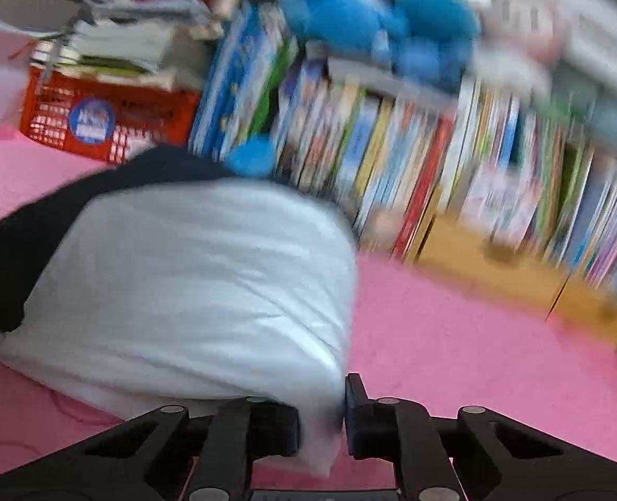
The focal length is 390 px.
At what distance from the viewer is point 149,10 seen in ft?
1.512

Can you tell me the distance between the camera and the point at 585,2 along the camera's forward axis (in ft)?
1.672

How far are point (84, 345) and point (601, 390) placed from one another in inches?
20.78

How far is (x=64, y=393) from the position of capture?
13.9 cm

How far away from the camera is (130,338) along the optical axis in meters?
0.139

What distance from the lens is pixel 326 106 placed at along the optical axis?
0.541m

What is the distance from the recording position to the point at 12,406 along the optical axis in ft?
0.439

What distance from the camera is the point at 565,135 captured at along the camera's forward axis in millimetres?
524

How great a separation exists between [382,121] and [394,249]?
18.7 centimetres

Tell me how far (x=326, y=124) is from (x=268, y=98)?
9.2 cm

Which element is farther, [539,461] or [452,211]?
[452,211]

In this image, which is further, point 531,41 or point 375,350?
point 531,41

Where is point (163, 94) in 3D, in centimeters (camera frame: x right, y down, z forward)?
(-20.5, -22.4, 50.4)

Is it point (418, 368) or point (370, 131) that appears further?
point (370, 131)

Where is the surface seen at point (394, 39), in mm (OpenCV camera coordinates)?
(122, -314, 514)

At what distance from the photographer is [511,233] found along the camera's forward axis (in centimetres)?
52.0

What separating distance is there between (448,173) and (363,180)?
4.95 inches
